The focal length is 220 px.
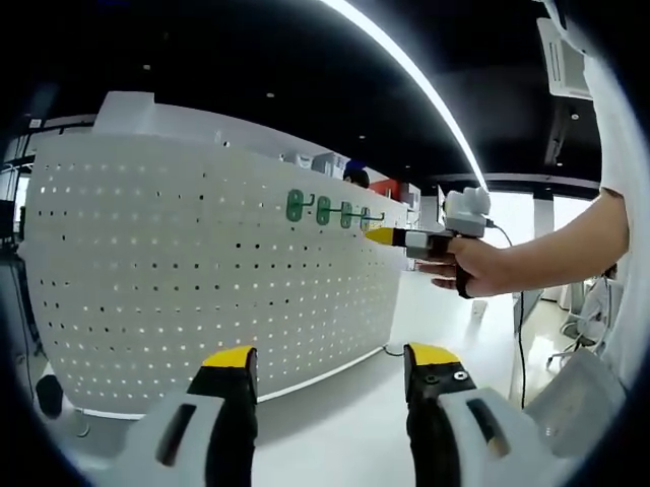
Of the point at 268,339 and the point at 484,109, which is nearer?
the point at 268,339

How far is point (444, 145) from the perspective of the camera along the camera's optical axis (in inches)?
121.12

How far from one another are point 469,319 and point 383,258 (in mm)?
598

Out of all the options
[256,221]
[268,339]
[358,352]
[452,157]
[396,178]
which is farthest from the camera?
[396,178]

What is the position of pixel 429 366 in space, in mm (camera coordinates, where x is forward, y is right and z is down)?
(82, 48, 56)

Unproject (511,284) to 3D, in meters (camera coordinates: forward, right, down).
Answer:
(0.208, 0.246, 0.049)

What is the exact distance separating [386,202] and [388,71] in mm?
2264

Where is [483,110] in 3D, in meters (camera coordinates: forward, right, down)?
(1.869, 2.109, -1.869)

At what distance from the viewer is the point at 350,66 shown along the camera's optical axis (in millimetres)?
1660

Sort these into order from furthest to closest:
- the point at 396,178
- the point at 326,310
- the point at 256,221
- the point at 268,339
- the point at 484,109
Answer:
the point at 396,178
the point at 484,109
the point at 326,310
the point at 268,339
the point at 256,221

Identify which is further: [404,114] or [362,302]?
[404,114]

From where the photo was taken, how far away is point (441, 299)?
3.331 ft

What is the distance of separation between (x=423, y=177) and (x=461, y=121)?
2225 mm

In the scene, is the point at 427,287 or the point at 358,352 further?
the point at 427,287

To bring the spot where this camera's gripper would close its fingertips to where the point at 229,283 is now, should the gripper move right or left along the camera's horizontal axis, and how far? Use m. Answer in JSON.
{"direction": "left", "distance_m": 0.118}

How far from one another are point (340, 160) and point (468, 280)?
124.22 inches

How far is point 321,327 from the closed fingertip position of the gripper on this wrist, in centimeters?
24.4

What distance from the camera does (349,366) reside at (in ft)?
1.37

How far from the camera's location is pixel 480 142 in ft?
8.73

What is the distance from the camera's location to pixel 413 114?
7.851ft

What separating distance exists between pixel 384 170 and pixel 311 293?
449.0 centimetres

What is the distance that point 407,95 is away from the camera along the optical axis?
6.689 feet

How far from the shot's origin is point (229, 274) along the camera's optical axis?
0.784ft

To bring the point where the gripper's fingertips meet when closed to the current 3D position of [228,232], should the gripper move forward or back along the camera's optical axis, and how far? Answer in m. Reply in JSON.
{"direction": "forward", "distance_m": 0.109}

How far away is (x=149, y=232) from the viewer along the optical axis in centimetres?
16.9

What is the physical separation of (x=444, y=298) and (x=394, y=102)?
246.2 cm

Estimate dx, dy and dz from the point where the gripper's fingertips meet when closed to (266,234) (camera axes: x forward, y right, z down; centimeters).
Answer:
(14.3, -7.6, -6.7)
